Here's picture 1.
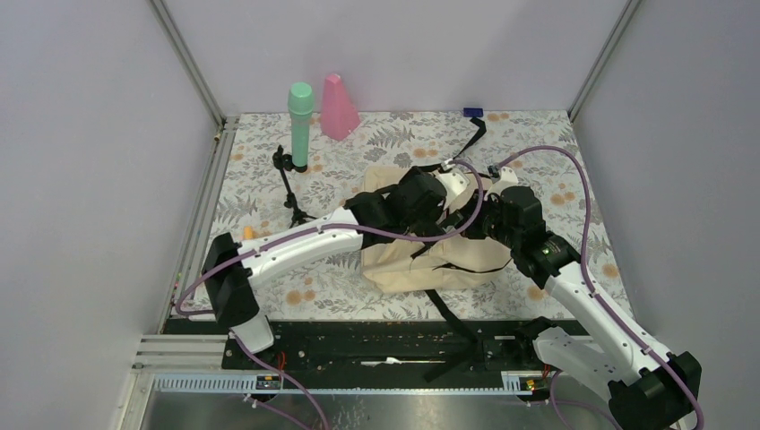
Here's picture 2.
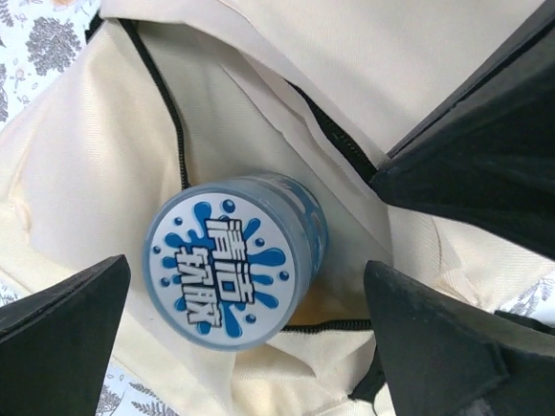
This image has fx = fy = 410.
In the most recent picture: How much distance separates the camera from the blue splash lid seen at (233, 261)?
15.1 cm
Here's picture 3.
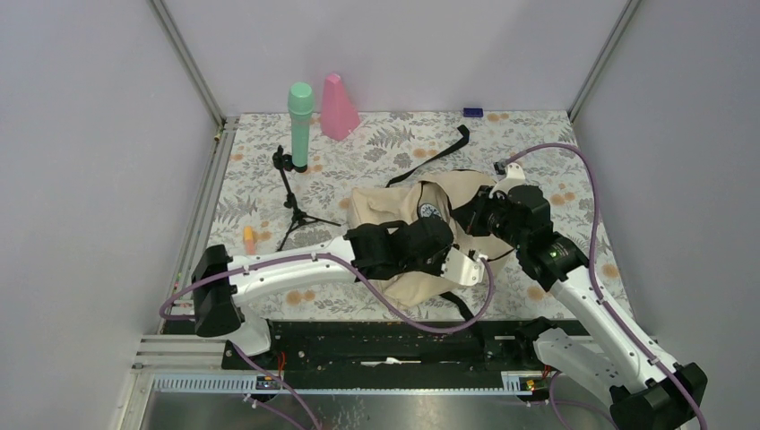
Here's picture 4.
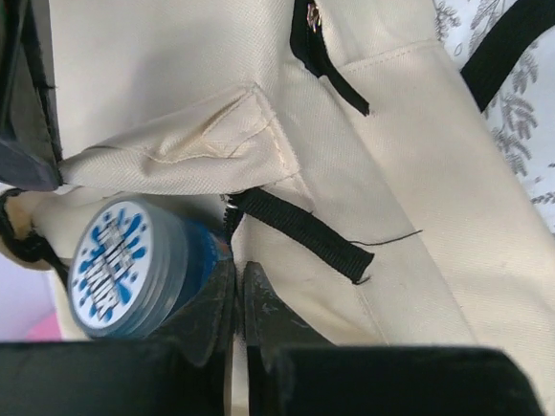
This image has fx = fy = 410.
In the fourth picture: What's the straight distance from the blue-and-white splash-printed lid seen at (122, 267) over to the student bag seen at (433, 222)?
13.3 cm
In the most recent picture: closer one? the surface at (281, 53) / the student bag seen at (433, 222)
the surface at (281, 53)
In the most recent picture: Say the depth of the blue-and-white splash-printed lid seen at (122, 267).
17.1 cm
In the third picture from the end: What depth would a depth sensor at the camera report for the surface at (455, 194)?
11.5 cm
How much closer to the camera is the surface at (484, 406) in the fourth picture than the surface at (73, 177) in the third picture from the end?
17.4 cm
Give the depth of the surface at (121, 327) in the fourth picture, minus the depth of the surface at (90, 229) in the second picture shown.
-3.9 cm
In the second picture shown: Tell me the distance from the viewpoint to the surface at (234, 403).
20.8 cm
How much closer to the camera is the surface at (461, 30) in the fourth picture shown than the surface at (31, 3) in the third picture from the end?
13.4 cm
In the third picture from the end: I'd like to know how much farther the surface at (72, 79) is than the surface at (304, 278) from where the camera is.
4.7 cm
